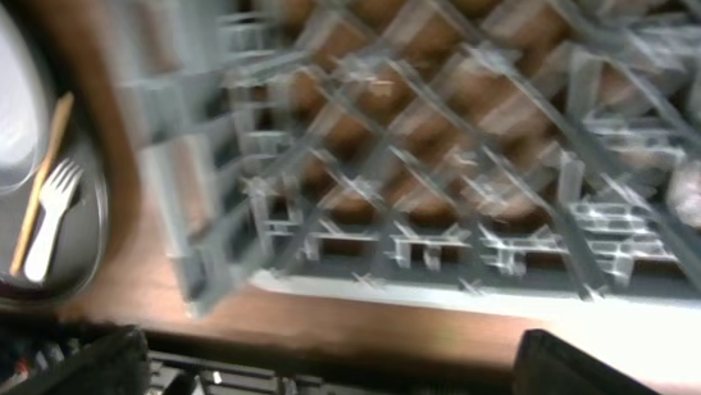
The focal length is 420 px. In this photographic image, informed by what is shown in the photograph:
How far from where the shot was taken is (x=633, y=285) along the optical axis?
263 millimetres

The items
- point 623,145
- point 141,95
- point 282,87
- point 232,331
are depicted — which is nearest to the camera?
point 141,95

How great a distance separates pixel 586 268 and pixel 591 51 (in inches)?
4.41

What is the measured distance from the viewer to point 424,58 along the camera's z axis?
9.92 inches

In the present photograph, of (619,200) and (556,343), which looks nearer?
(556,343)

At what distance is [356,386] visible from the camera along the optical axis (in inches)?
14.30

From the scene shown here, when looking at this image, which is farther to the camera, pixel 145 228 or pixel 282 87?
pixel 145 228

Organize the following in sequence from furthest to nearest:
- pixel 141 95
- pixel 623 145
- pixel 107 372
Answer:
pixel 623 145
pixel 141 95
pixel 107 372

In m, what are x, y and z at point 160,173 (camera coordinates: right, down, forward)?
(-0.101, -0.013, 0.216)

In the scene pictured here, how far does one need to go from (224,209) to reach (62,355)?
330mm

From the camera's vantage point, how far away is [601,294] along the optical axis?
0.196 meters

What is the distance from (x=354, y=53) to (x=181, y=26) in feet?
0.334

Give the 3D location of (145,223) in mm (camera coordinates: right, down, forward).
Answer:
(-182, 23, 360)

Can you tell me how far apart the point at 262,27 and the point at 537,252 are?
0.757 feet

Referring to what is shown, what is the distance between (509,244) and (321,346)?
0.195m

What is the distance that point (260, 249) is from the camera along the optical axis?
32.2cm

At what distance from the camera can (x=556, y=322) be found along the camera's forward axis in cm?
30.4

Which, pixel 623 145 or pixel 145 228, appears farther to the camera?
pixel 145 228

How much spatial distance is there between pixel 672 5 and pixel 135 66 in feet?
0.854

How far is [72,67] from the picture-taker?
1.053 feet

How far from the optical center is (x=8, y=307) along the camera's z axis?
0.468m

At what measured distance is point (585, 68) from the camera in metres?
0.225

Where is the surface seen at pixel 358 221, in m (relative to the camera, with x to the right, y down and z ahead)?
(0.005, 0.017, 0.308)
